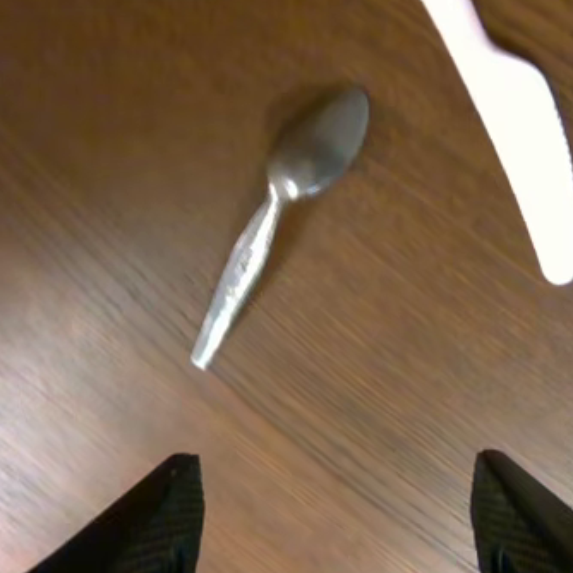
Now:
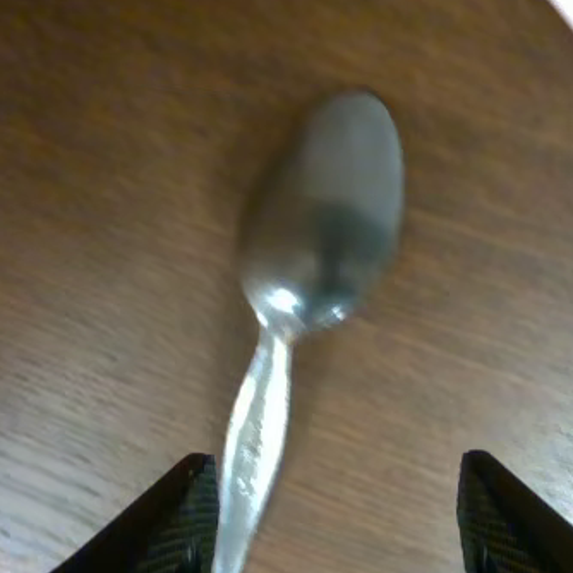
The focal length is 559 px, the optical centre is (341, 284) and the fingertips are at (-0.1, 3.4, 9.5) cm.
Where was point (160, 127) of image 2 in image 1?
[254, 77]
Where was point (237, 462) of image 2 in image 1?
[230, 275]
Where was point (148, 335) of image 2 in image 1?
[208, 188]
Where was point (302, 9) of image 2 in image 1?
[341, 37]
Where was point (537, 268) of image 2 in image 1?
[426, 212]
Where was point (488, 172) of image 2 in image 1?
[412, 149]
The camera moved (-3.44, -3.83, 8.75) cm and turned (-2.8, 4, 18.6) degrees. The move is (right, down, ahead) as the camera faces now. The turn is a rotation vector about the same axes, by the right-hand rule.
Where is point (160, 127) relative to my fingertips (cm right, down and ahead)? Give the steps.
In image 1: (254, 77)
Lens distortion: small
With the camera's turn undone = (254, 77) rotated by (2.8, -4, -18.6) degrees = (144, 89)
Parallax in y = 89 - 127 = -38 px
Pixels from centre = 89 - 284 = -195 px
Depth = (focal length × move down - pixels from centre × move ahead) / parallax = (559 × (-3.83) - (-195) × 8.75) / (-38) = (-2140.97 - (-1706.25)) / (-38) = -434.72 / (-38) = 11.4 cm
Right of the camera = (x - centre x) × depth / focal length = (160 - 341) × 11.4 / 559 = -3.7 cm
Down from the camera = (y - centre y) × depth / focal length = (127 - 284) × 11.4 / 559 = -3.2 cm
Offset = (right, down, depth) - fingertips = (-3.7, -3.2, 11.4) - (-0.1, 3.4, 9.5) = (-3.6, -6.6, 1.9) cm
Between the fingers? no
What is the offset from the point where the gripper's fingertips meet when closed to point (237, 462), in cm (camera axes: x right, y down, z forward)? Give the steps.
In image 1: (230, 275)
Lens distortion: small
With the camera's turn undone = (230, 275) rotated by (2.8, -4, -18.6) degrees = (188, 291)
Parallax in y = 291 - 462 = -171 px
Pixels from centre = 291 - 284 = 7 px
Depth = (focal length × move down - pixels from centre × move ahead) / parallax = (559 × (-3.83) - 7 × 8.75) / (-171) = (-2140.97 - 61.25) / (-171) = -2202.22 / (-171) = 12.9 cm
Right of the camera = (x - centre x) × depth / focal length = (237 - 341) × 12.9 / 559 = -2.4 cm
Down from the camera = (y - centre y) × depth / focal length = (462 - 284) × 12.9 / 559 = 4.1 cm
Offset = (right, down, depth) - fingertips = (-2.4, 4.1, 12.9) - (-0.1, 3.4, 9.5) = (-2.3, 0.7, 3.4) cm
Between the fingers? no
